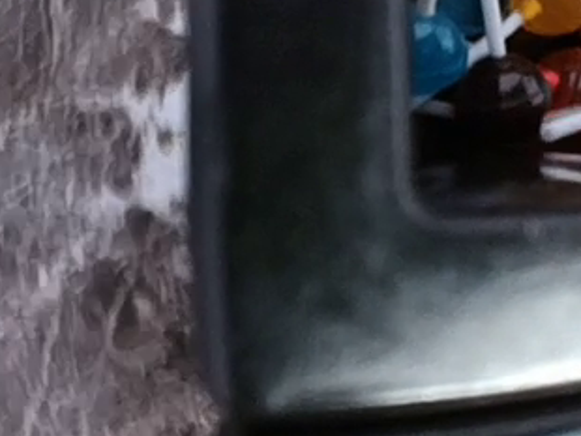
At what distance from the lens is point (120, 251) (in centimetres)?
10.6

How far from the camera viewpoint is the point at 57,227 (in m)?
0.10

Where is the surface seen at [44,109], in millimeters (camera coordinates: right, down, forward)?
(-41, -18, 102)

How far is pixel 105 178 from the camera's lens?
4.11 inches

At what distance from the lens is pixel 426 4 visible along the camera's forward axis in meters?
0.09

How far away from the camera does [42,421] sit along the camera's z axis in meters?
0.11

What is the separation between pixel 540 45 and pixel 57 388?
4.05 inches

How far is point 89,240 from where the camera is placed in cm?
10.5

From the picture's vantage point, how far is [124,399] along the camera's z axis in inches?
4.33

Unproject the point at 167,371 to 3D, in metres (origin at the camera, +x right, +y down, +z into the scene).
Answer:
(-0.022, 0.027, 0.110)

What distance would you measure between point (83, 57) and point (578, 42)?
0.08 m

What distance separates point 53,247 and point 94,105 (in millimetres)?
25

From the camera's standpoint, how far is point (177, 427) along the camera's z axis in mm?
112

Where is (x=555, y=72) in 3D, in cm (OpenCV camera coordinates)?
(4.3, -2.3, 9.6)

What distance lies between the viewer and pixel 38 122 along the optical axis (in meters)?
0.10
